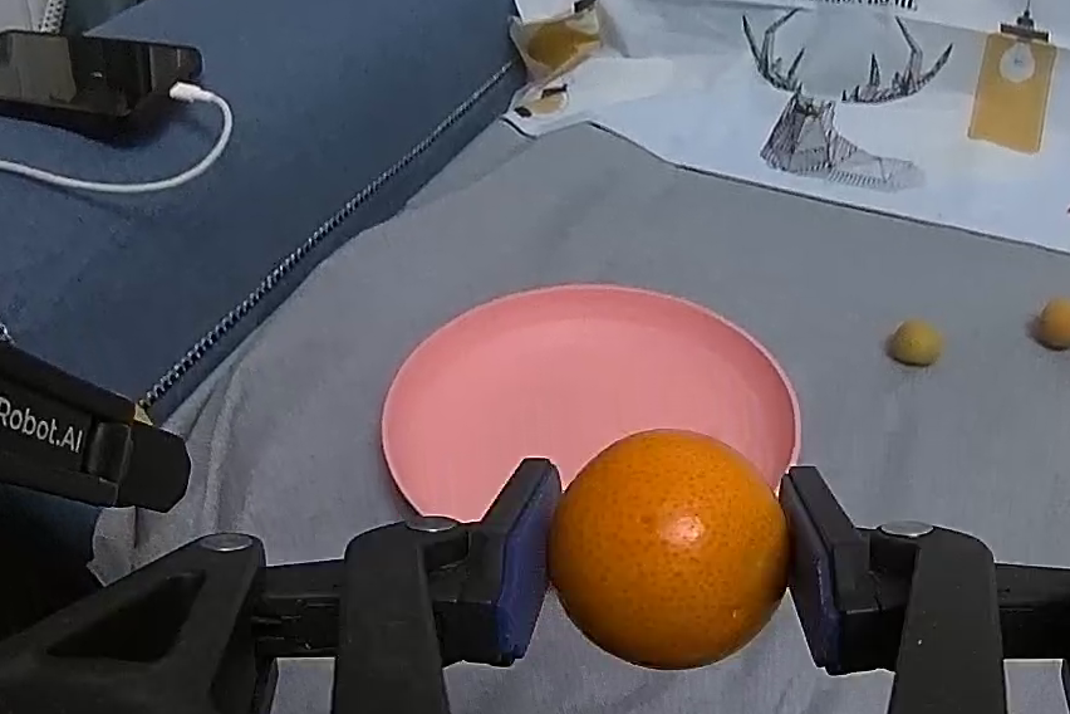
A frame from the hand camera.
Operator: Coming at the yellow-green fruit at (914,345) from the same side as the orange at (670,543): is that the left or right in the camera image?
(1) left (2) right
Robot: (1) left
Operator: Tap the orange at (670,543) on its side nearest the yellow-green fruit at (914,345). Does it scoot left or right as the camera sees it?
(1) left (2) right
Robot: (1) left
